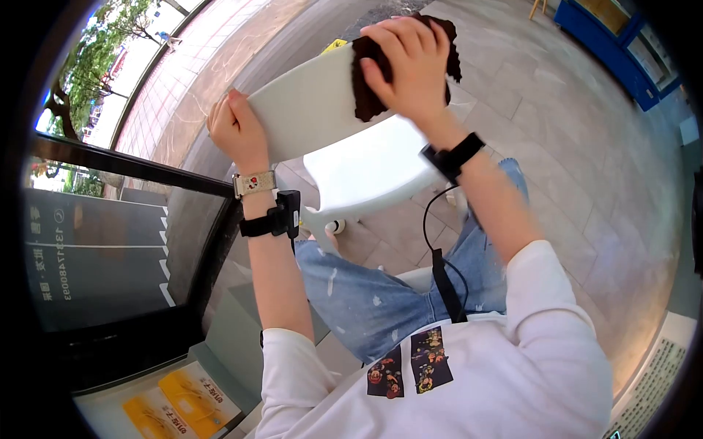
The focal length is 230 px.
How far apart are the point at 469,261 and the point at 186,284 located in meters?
1.905

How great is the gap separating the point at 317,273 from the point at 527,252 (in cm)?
45.1

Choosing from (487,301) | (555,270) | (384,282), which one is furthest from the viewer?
(384,282)

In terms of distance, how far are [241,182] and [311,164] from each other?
0.420m

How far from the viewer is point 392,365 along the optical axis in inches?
10.28

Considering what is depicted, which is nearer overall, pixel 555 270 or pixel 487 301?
pixel 555 270

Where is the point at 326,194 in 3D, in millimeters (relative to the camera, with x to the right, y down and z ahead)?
(-105, -75, 552)

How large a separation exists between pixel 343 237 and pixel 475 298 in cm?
74.3

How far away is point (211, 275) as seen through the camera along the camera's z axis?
4.125ft

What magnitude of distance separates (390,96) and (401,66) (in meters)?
0.036

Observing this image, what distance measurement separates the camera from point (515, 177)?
18.60 inches

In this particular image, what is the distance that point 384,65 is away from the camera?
0.176 meters

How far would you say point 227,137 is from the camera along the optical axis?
19.2 centimetres

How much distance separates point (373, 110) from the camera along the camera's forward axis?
0.241 metres

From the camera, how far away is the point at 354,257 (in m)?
1.041

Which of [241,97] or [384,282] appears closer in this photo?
[241,97]

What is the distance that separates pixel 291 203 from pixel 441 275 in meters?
0.353

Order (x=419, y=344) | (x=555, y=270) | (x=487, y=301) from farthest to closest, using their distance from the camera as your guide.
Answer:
(x=487, y=301)
(x=419, y=344)
(x=555, y=270)

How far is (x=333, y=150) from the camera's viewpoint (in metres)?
0.646

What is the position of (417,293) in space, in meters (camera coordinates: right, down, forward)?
(0.113, 0.158, 0.489)

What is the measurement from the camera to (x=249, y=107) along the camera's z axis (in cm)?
18.9

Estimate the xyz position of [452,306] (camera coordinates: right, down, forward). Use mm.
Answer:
(164, 160, 398)
